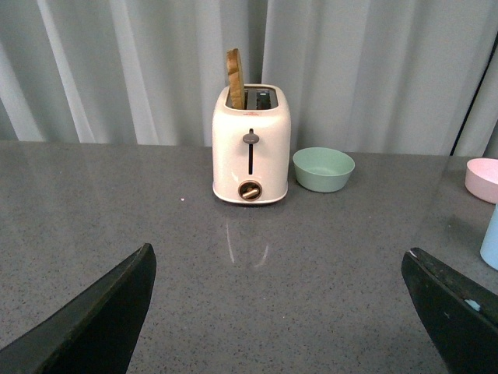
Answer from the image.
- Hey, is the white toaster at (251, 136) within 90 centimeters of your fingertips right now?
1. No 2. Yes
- 2.
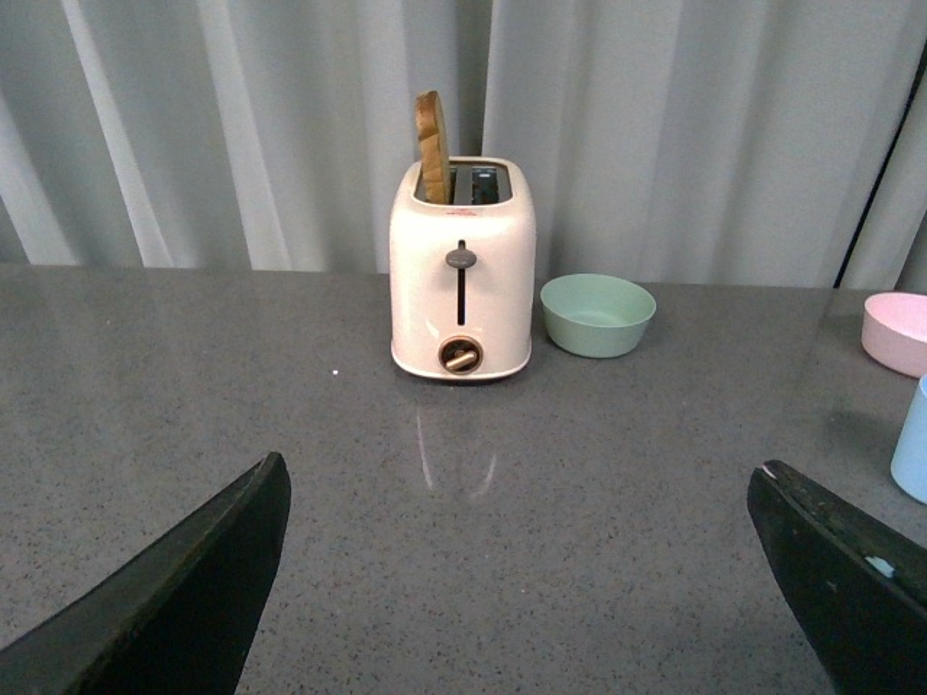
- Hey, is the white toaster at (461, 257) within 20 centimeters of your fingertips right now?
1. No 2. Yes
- 1.
